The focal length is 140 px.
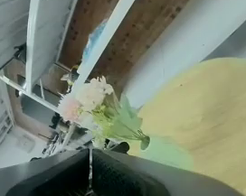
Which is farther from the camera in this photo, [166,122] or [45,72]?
[45,72]

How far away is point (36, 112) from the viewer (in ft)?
6.740

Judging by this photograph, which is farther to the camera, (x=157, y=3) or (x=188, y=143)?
(x=157, y=3)

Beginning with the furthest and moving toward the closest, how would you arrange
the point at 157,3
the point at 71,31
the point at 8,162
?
the point at 8,162, the point at 71,31, the point at 157,3

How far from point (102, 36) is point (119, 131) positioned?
541mm

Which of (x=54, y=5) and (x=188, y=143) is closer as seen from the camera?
(x=188, y=143)

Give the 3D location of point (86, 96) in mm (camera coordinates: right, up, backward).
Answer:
(-58, 1, -211)

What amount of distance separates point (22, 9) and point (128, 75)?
128.1 centimetres

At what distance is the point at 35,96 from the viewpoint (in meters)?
1.231

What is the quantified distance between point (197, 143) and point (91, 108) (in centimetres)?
25.3

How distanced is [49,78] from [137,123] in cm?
166.7

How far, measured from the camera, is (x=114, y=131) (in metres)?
0.230

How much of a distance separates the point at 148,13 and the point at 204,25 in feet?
1.941

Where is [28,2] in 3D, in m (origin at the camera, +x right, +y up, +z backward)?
(-0.879, 0.938, -0.930)

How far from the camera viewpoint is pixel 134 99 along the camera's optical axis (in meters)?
0.998

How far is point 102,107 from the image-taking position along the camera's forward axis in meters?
0.218

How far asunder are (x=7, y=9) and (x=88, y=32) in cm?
79.8

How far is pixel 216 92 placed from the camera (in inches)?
12.60

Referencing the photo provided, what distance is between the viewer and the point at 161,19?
1086mm

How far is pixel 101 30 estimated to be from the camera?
0.750 m

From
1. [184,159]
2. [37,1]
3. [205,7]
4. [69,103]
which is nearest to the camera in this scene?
[69,103]

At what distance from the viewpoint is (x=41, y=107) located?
75.06 inches

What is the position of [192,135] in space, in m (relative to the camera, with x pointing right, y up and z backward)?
(0.170, -0.090, -0.326)
